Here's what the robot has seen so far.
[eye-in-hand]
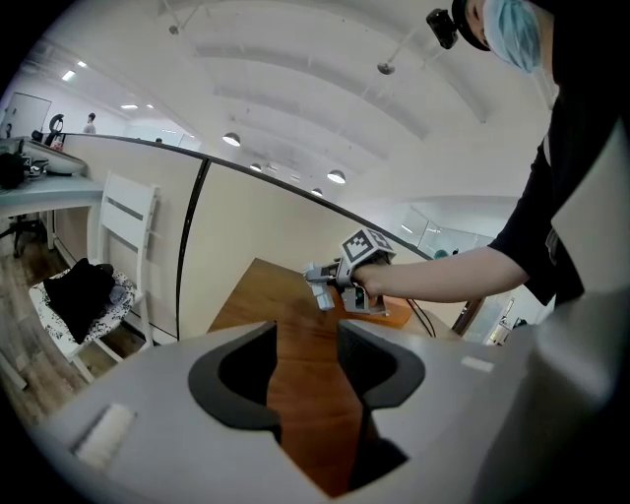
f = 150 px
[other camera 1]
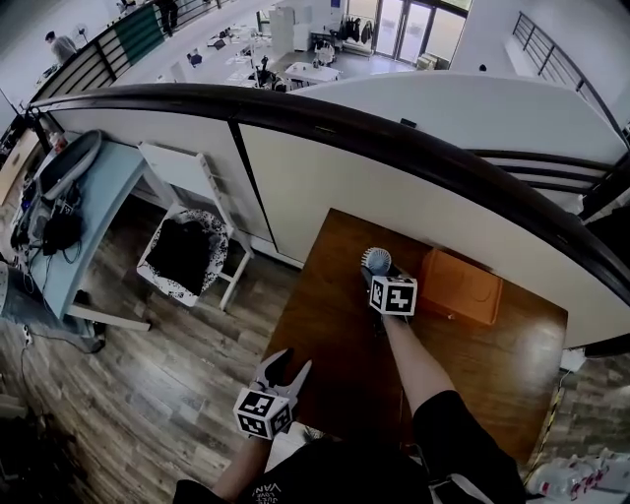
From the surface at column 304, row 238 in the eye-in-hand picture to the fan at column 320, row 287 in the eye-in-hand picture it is 0.2 metres.
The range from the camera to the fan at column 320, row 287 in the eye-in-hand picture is 0.3 metres.
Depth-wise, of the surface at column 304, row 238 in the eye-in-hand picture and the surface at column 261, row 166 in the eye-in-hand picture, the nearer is the surface at column 304, row 238 in the eye-in-hand picture.
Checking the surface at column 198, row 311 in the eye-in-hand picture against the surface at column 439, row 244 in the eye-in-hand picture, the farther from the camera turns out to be the surface at column 439, row 244 in the eye-in-hand picture.
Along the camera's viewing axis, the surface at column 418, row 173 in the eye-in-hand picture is 2.5 metres out.
